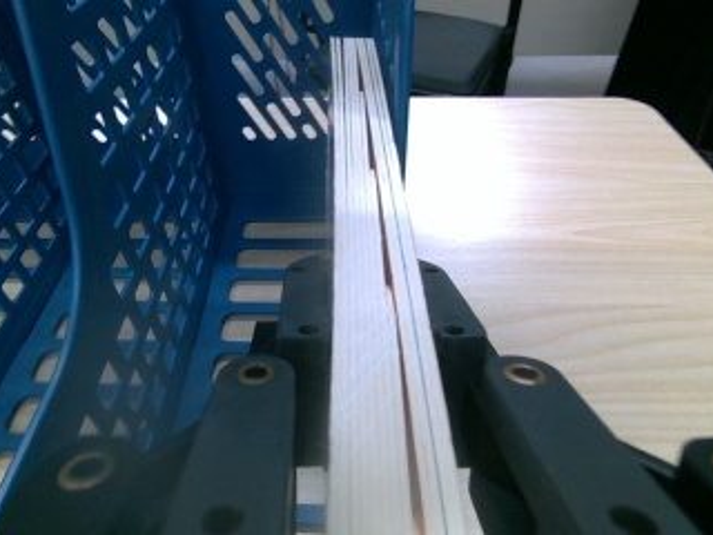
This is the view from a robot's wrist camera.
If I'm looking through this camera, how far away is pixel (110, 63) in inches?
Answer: 5.4
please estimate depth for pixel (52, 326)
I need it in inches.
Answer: 9.0
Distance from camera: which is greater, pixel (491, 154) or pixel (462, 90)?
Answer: pixel (462, 90)
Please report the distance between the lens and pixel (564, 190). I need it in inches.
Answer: 12.7
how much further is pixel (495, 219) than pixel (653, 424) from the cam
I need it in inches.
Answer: 3.6
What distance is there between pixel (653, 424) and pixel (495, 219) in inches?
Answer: 5.3
